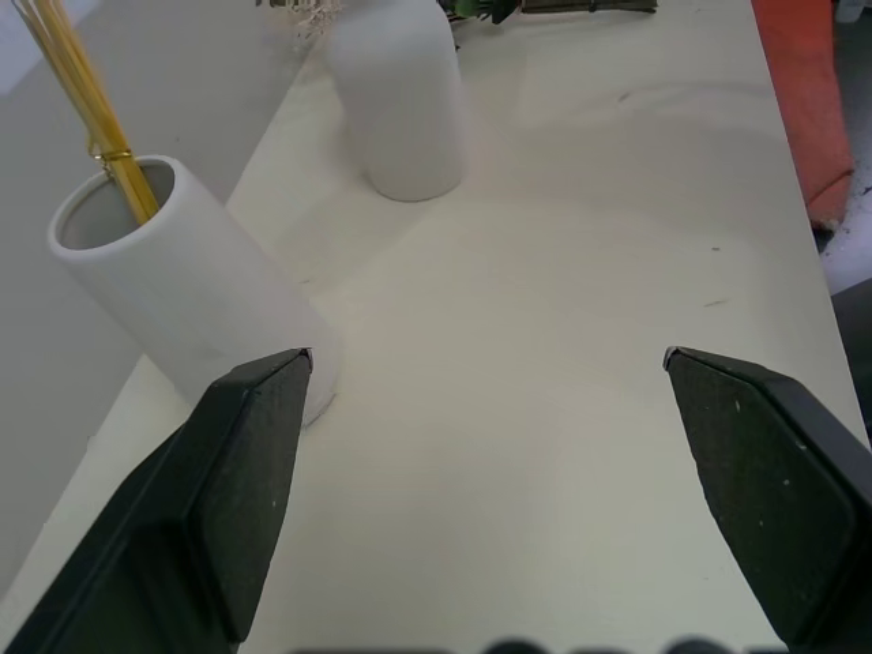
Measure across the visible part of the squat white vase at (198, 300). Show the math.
Physical size ≈ 6.9 cm
Endpoints: (145, 350), (258, 246)
Size in the image = √((258 − 145)² + (350 − 246)²) = 154 px
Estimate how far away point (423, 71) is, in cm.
31.1
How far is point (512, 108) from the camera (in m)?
0.405
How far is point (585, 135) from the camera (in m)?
0.371
